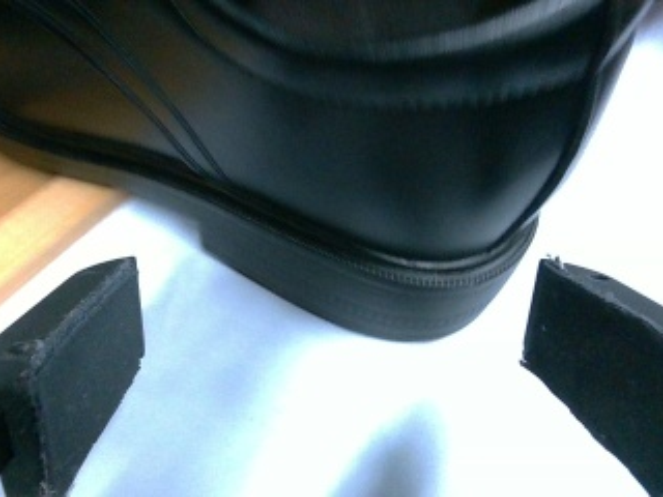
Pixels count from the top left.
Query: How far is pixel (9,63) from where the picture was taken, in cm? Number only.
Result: 13.0
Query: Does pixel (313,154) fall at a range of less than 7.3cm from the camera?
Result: No.
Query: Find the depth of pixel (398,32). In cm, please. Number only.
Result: 7.8
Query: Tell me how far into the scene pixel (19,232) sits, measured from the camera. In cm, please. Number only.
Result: 14.0
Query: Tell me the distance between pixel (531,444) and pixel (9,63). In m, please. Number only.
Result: 0.193
